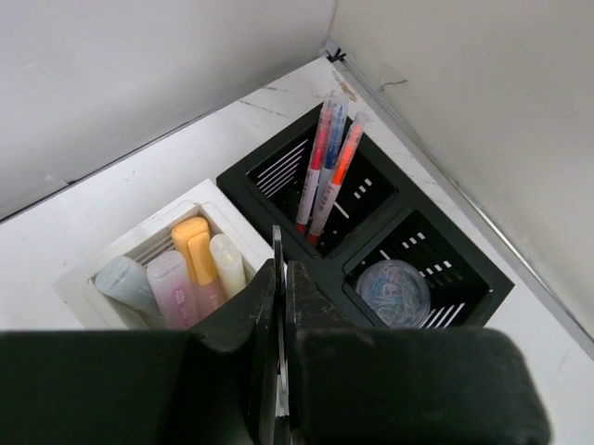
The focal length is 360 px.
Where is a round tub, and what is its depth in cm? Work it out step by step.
Location: (393, 292)
Edge pixels: (373, 265), (423, 322)
Size in the image = √((423 - 373)² + (322 - 265)²) = 76 px
Physical size ≈ 6.0 cm
Distance = focal length × physical size / size in the image = 360 × 6.0 / 76 = 28.4 cm
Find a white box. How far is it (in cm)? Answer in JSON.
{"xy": [121, 242], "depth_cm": 20.9}
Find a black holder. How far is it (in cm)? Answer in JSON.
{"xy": [334, 269], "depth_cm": 22.8}
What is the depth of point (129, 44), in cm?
30.6
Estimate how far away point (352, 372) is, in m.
0.032
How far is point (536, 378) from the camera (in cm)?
36.6
